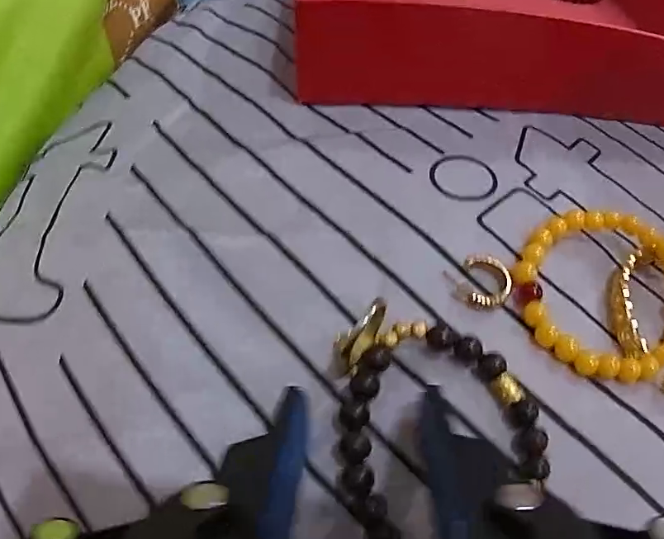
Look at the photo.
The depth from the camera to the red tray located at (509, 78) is 19.3 centimetres.
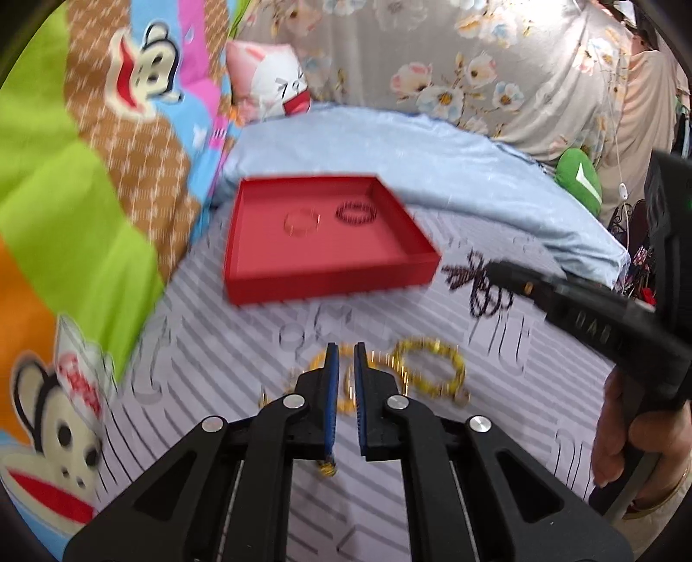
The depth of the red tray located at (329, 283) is 28.1 centimetres.
